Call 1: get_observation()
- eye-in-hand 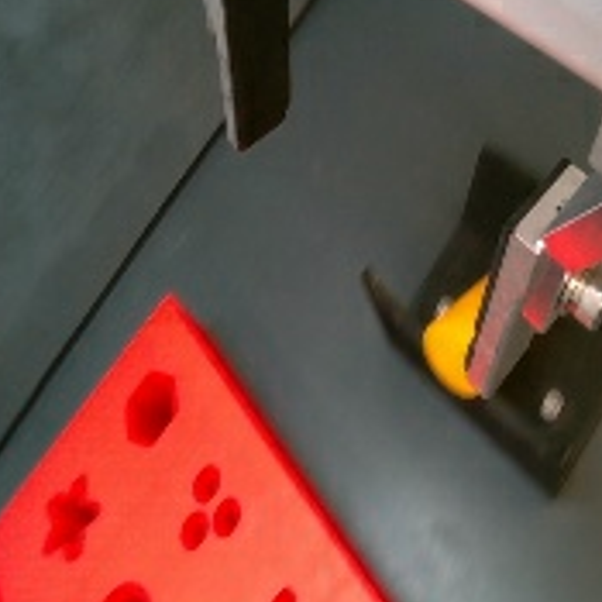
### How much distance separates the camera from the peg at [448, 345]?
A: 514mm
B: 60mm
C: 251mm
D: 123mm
C

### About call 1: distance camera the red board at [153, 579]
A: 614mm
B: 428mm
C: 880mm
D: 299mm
D

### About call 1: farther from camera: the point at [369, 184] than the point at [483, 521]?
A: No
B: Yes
B

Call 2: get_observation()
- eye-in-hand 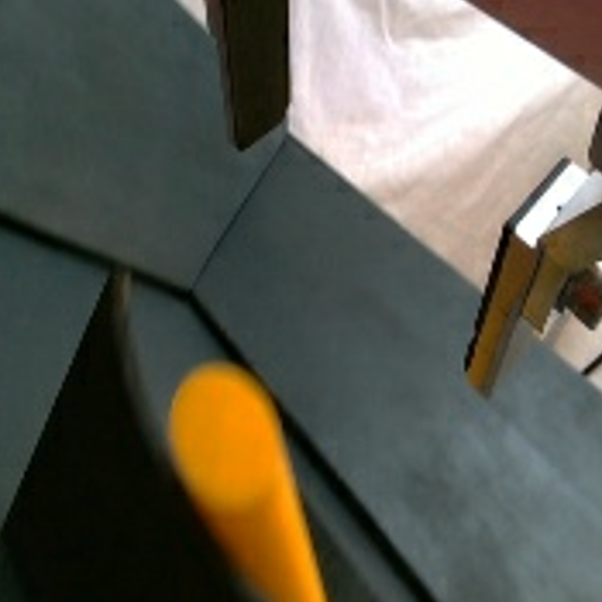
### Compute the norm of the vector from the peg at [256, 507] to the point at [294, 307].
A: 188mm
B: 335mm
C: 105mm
B

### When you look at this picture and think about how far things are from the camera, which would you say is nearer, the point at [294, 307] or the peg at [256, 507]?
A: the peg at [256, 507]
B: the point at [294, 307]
A

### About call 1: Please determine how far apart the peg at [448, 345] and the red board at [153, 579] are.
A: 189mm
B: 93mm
A

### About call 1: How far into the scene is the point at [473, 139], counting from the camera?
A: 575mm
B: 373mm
B

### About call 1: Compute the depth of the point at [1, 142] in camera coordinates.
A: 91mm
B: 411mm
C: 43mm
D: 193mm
B

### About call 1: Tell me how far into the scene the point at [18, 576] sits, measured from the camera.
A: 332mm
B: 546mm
A

